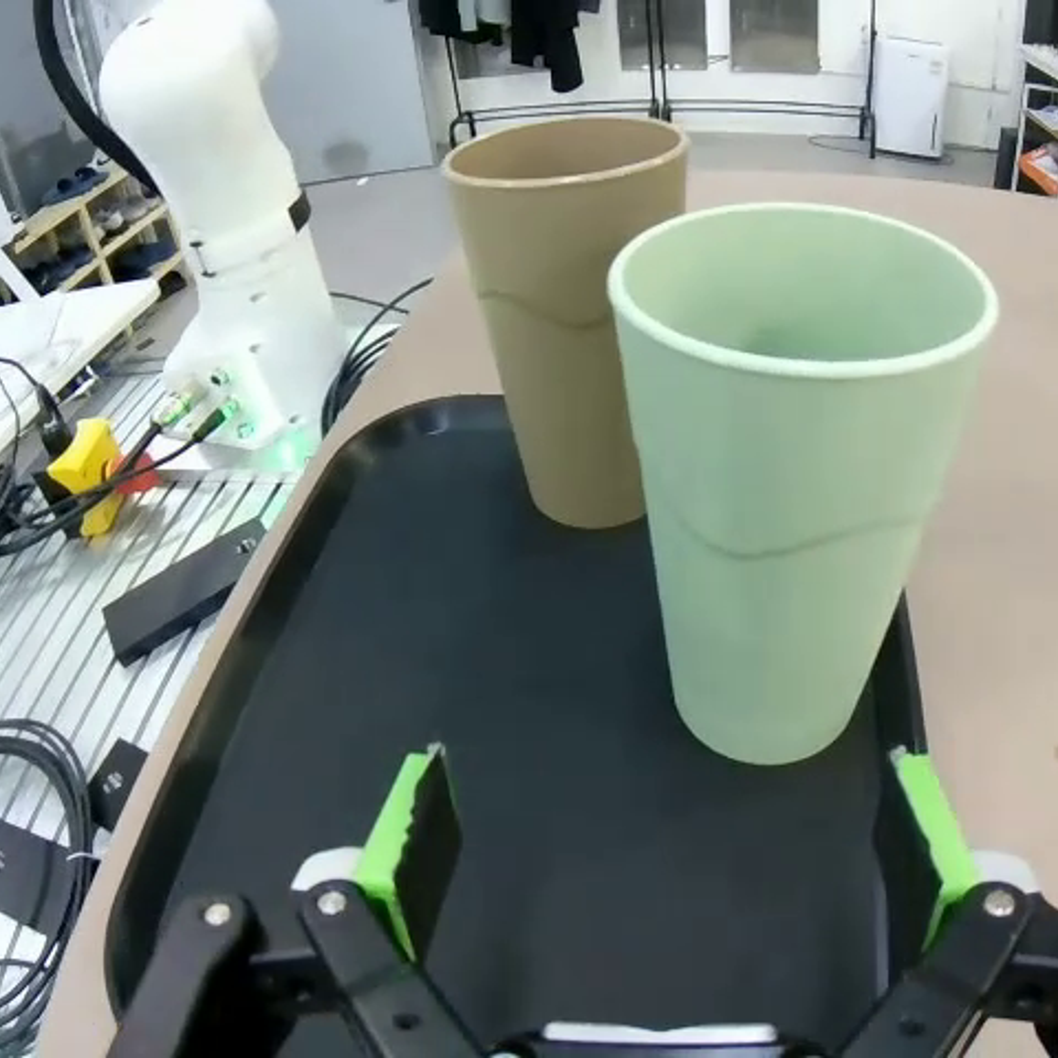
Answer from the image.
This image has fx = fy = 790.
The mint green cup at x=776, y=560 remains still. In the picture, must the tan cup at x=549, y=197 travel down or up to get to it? Down
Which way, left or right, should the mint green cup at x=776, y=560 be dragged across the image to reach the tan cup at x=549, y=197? Left
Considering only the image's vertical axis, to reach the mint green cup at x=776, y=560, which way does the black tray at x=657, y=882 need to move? Up
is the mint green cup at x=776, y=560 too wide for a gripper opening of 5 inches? Nope
